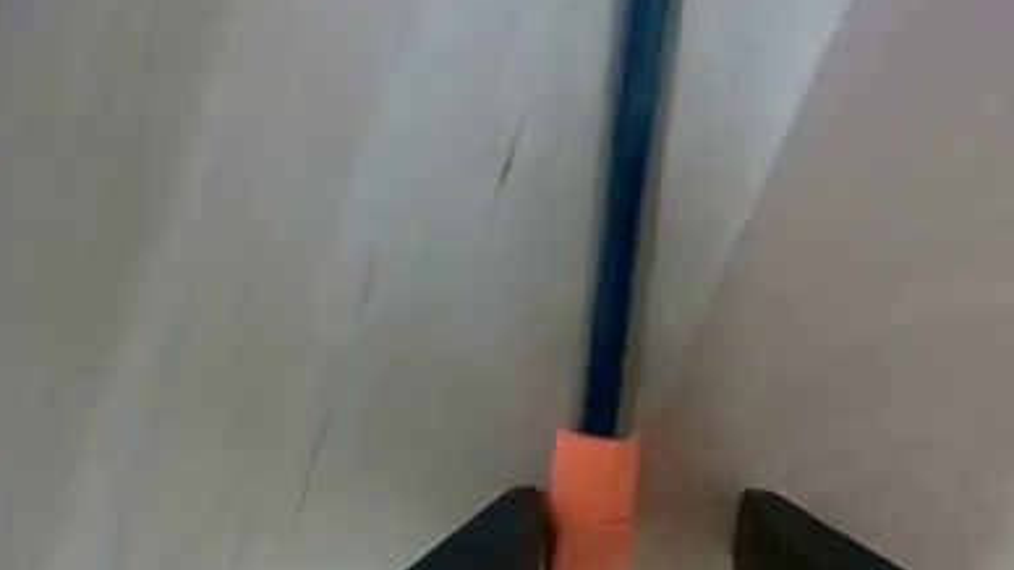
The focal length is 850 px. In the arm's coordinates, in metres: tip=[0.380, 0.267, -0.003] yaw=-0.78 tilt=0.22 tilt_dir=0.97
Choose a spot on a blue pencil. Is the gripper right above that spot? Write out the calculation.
Blue pencil: pixel (612, 354)
Spot straight below the gripper: (643, 532)
Offset right in the picture ≈ -0.003 m
Offset up in the picture ≈ 0.023 m
Picture right, in the arm's axes = (cos(yaw), sin(yaw)) = (cos(-0.78), sin(-0.78)) = (0.711, -0.703)
Picture up, in the arm's axes = (-sin(yaw), cos(yaw)) = (0.703, 0.711)
Move = offset right * picture right + offset up * picture up = -0.003 * (0.711, -0.703) + 0.023 * (0.703, 0.711) = (0.014, 0.018) m
New position = tip + move = (0.380, 0.267) + (0.014, 0.018) = (0.394, 0.285) m
Distance to move = sqrt(0.014^2 + 0.018^2) = 0.023 m
Lined up (within 0.02 m)? 0.023 >= 0.02, so no
